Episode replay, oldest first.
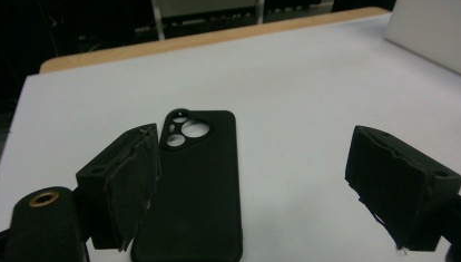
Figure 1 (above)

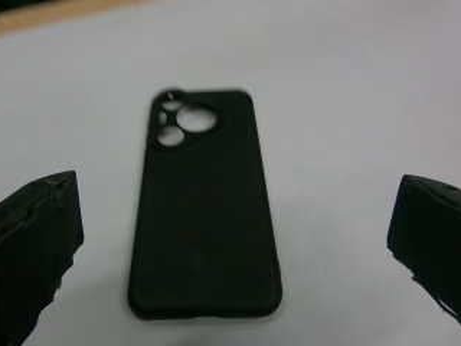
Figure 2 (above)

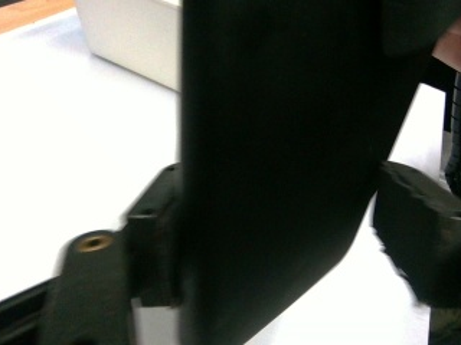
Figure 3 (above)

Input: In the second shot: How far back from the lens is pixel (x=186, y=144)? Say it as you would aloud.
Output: two hundred eight millimetres
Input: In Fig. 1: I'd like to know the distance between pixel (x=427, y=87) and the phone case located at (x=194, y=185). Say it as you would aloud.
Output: three hundred forty-six millimetres
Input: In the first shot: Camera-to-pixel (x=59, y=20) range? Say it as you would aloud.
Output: one thousand four hundred seventy-two millimetres
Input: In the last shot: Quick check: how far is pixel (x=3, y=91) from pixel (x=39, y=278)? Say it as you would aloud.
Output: two hundred four millimetres
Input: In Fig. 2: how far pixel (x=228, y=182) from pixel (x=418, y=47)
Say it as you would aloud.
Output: two hundred thirty-five millimetres
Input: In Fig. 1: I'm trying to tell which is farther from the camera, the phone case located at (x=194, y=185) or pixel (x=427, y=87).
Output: pixel (x=427, y=87)
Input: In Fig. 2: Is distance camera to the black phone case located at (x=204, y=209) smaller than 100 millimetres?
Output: no
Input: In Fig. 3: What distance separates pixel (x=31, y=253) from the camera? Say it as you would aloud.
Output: two hundred ten millimetres
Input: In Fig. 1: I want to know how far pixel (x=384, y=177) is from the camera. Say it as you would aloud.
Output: eighty millimetres
